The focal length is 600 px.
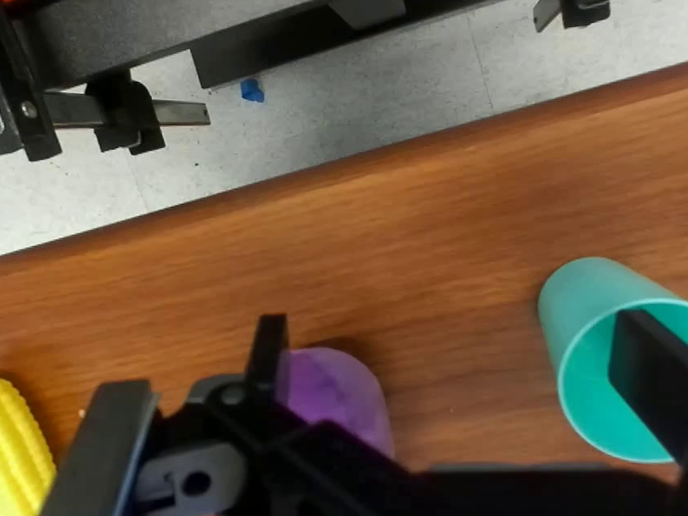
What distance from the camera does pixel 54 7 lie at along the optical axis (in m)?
0.29

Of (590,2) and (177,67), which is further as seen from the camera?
(177,67)

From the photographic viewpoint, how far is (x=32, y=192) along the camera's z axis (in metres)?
1.14

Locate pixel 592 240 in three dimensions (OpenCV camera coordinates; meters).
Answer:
(0.097, -0.007, 0.232)

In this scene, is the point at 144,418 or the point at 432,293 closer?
the point at 144,418

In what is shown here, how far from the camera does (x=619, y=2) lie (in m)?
0.93

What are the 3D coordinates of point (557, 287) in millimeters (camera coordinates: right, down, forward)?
(80, 11, 221)

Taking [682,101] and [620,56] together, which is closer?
[682,101]

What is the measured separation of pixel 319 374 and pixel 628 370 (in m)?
0.10

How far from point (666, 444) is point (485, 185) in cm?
12.0

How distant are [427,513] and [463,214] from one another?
0.17 meters

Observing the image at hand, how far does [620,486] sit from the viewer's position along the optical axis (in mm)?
96

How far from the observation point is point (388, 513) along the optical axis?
8.1 centimetres

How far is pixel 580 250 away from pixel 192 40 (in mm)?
198

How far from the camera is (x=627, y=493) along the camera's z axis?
0.09 m

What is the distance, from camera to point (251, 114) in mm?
1052

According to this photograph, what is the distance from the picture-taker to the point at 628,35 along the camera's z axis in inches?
36.89

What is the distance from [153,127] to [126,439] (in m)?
0.31

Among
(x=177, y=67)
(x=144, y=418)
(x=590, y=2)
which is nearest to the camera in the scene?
(x=144, y=418)

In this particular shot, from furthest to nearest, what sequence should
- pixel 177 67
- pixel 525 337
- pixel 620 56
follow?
pixel 177 67 → pixel 620 56 → pixel 525 337

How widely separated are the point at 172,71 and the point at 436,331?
3.114 feet

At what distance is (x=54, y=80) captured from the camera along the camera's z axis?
0.987ft

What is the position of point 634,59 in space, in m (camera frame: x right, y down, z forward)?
(0.459, -0.313, 0.945)
